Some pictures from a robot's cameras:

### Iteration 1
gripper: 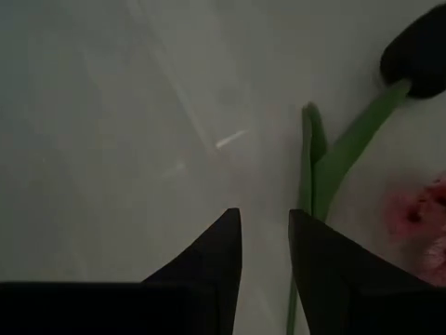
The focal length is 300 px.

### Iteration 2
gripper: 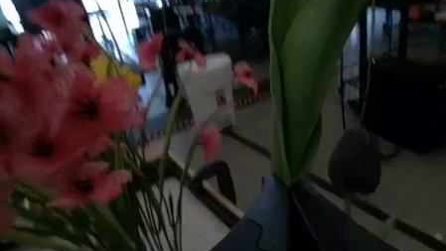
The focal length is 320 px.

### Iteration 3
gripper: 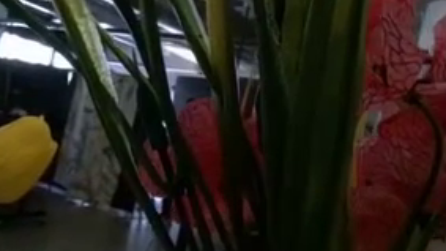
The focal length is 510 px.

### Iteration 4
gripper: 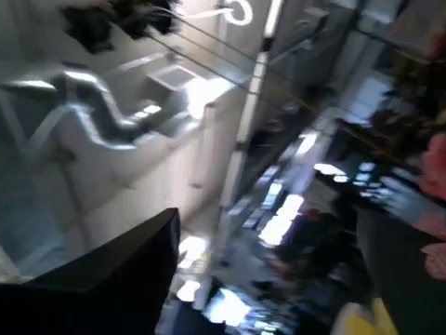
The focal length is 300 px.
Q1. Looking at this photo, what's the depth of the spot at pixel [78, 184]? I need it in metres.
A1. Approximately 2.730 m.

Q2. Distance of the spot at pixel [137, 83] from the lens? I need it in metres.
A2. Approximately 2.701 m.

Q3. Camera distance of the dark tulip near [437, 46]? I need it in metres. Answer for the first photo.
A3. Approximately 0.132 m.

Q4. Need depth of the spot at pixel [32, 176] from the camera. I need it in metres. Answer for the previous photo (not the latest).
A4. Approximately 0.262 m.

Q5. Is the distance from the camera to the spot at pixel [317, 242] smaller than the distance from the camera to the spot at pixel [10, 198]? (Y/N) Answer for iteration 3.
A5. Y.

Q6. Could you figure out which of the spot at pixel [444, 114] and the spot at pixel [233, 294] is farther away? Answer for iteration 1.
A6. The spot at pixel [444, 114].

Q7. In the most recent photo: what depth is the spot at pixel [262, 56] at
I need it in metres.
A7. Approximately 2.616 m.

